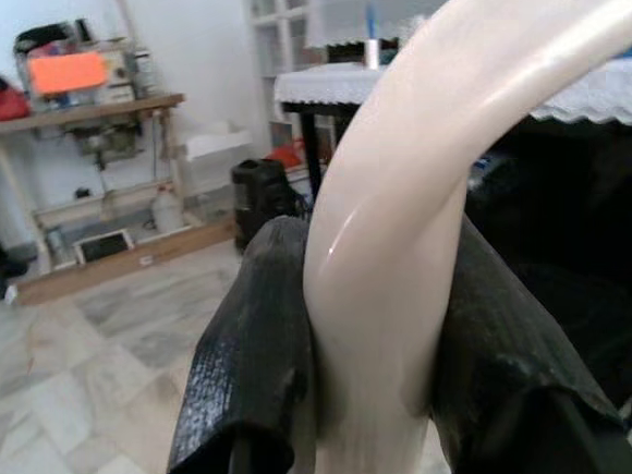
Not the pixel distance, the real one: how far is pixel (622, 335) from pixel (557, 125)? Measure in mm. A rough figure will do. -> 470 mm
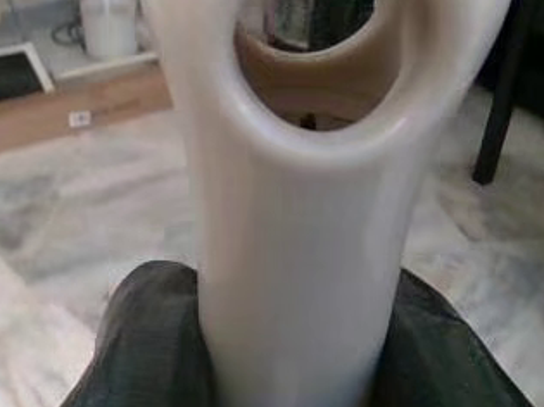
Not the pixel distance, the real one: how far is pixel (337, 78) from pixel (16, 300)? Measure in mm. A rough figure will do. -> 1196 mm
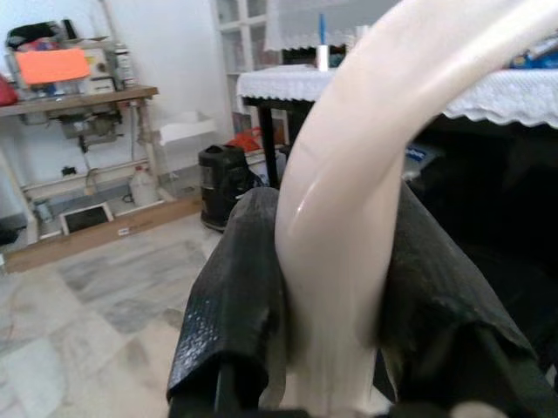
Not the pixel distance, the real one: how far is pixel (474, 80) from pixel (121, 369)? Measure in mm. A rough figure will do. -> 1230 mm
